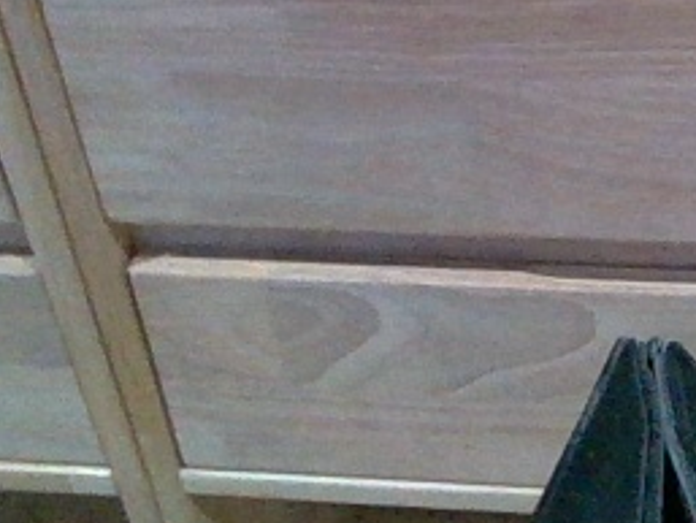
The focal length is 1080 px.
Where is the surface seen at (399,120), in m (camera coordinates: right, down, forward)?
(0.021, -0.057, 0.434)

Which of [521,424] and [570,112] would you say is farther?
[521,424]

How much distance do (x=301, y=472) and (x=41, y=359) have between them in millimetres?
144

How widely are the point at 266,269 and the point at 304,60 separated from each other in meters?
0.122

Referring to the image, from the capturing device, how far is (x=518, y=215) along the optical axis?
453 millimetres

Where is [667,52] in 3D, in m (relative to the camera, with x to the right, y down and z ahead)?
(0.119, -0.078, 0.388)

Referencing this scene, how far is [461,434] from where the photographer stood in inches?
21.88

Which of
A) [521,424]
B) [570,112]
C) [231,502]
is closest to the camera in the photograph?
[570,112]

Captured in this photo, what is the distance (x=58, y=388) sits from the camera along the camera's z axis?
601mm

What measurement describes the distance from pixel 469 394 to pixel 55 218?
0.679 ft

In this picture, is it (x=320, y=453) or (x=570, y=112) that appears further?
(x=320, y=453)

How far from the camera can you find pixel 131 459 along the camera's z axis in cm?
61.3

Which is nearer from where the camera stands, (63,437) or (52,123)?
(52,123)

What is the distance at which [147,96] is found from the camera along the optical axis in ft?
1.491

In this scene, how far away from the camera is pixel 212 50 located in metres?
0.433

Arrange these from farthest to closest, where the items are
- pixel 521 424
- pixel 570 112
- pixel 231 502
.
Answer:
pixel 231 502
pixel 521 424
pixel 570 112

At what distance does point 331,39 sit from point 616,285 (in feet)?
0.553

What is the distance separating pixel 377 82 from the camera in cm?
42.5

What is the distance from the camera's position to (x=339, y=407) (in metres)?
0.561

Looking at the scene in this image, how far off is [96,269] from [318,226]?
0.376 feet

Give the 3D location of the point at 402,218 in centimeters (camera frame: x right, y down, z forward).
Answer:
(2.4, -1.9, 46.8)

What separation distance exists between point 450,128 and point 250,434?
0.231 m

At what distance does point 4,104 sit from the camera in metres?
0.475
